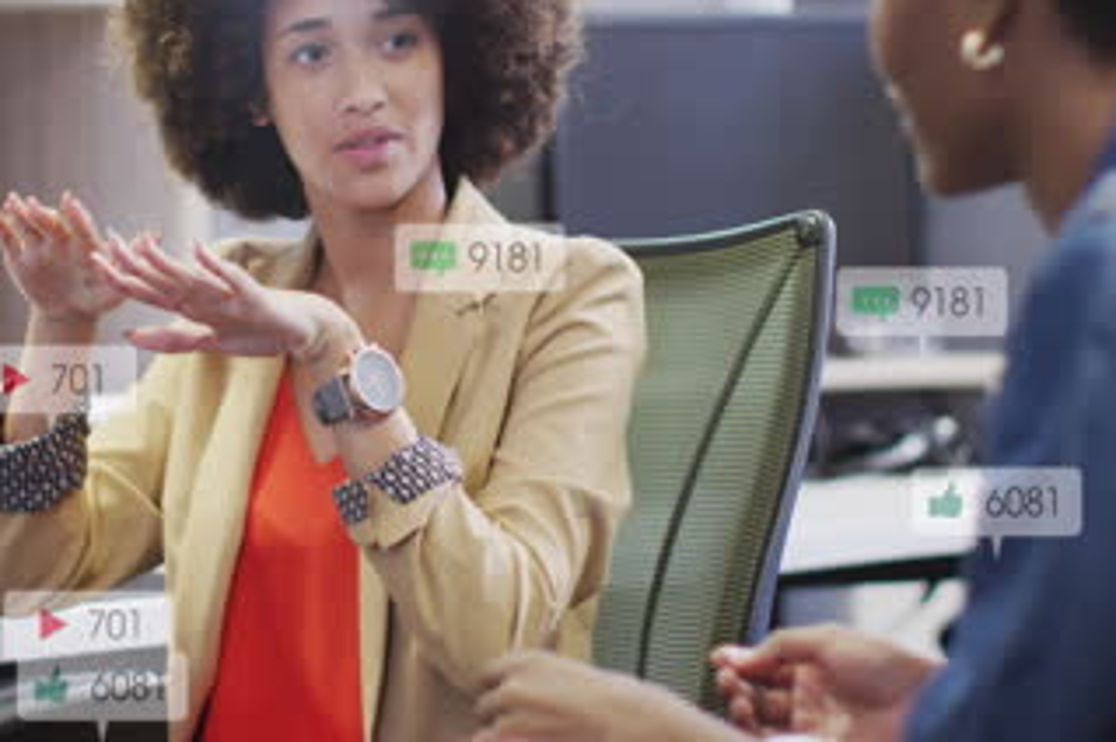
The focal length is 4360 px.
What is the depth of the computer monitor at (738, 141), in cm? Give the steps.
Opposite edges: (551, 147), (908, 150)
Actual size ≈ 36.3 cm
Size in pixels = √((908 − 551)² + (150 − 147)²) = 357 px
Distance from the camera = focal length × actual size / size in pixels = 4360 × 36.3 / 357 = 443.3 cm
